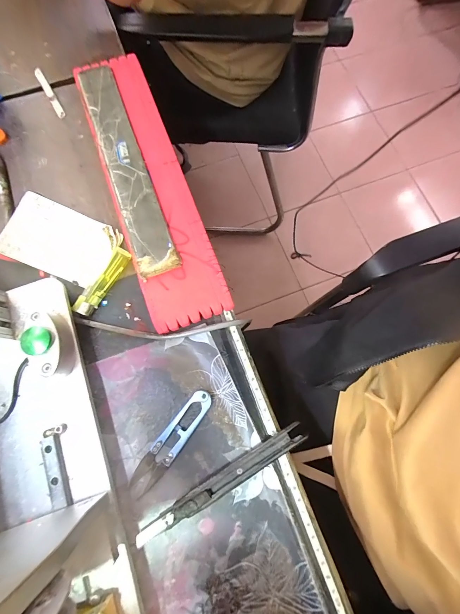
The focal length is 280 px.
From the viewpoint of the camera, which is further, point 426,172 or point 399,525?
point 426,172

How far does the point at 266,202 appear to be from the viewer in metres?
1.056

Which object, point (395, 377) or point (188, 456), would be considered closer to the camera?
point (188, 456)

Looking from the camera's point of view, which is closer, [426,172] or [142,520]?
[142,520]

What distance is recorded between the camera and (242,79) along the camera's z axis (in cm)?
54.2

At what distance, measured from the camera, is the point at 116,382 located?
0.271 meters

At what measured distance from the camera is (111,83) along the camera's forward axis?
335 mm

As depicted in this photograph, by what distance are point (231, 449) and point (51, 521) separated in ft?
0.467

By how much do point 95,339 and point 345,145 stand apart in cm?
133.4

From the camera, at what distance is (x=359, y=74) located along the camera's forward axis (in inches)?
45.27

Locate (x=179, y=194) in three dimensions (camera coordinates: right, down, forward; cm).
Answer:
(-5.5, -12.3, 30.6)

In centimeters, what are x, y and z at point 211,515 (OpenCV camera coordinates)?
(-1.6, 18.2, 24.5)

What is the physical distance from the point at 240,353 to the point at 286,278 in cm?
79.0

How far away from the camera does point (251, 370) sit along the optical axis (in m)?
0.278

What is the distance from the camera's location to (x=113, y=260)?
0.291m

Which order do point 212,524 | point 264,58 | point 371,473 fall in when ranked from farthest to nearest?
point 264,58
point 371,473
point 212,524

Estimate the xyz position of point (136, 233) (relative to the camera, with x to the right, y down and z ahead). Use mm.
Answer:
(-96, -76, 289)

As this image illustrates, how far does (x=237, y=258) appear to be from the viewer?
1.029 m

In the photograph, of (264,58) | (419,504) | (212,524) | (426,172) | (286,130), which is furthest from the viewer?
(426,172)

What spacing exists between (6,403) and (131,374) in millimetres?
105

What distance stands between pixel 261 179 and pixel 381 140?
1.953 feet

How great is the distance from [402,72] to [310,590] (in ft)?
5.401

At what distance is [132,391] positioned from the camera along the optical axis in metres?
0.269
